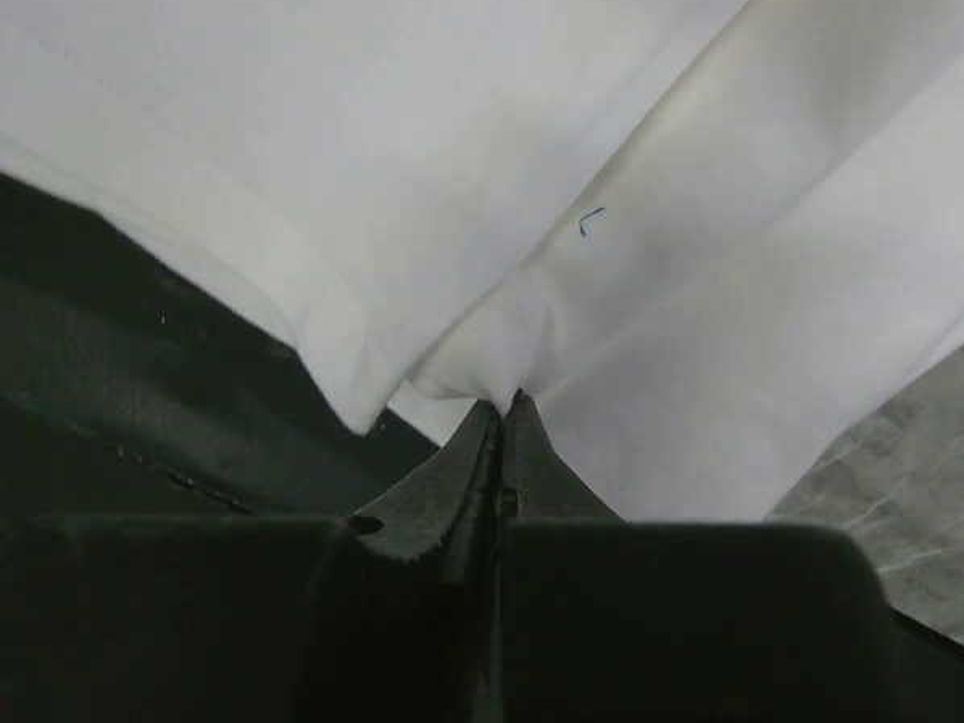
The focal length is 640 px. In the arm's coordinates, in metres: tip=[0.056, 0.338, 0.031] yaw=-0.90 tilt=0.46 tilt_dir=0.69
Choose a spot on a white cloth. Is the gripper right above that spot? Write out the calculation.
White cloth: pixel (345, 139)
Going straight down, the gripper lands at: (508, 386)
Gap right in the image: about -0.035 m
Gap up in the image: about 0.060 m
Image right, in the arm's axes = (cos(yaw), sin(yaw)) = (cos(-0.90), sin(-0.90)) = (0.622, -0.783)
Image up, in the arm's axes = (-sin(yaw), cos(yaw)) = (0.783, 0.622)
Move = gap right * image right + gap up * image up = -0.035 * (0.622, -0.783) + 0.060 * (0.783, 0.622) = (0.025, 0.065) m
New position = tip + move = (0.056, 0.338) + (0.025, 0.065) = (0.081, 0.403) m
Distance to move = sqrt(0.025^2 + 0.065^2) = 0.070 m
Lined up (within 0.02 m)? 0.070 >= 0.02, so no
